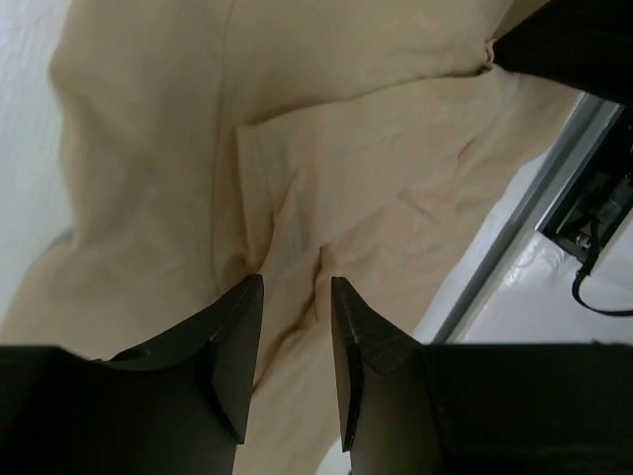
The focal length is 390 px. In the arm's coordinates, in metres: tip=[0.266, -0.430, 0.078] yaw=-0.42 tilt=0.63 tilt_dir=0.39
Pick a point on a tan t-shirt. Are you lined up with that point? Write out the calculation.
Tan t-shirt: pixel (346, 148)
Going straight down, the gripper lands at: (252, 236)
Offset right in the picture ≈ 0.047 m
Offset up in the picture ≈ 0.039 m
Picture right, in the arm's axes = (cos(yaw), sin(yaw)) = (cos(-0.42), sin(-0.42)) = (0.913, -0.408)
Picture up, in the arm's axes = (-sin(yaw), cos(yaw)) = (0.408, 0.913)
Move = offset right × picture right + offset up × picture up = 0.047 × (0.913, -0.408) + 0.039 × (0.408, 0.913) = (0.059, 0.016) m
Target = tip + move = (0.266, -0.430) + (0.059, 0.016) = (0.325, -0.414) m
Length of the move = √(0.059² + 0.016²) = 0.061 m
Lined up (within 0.02 m)? 0.061 ≥ 0.02, so no
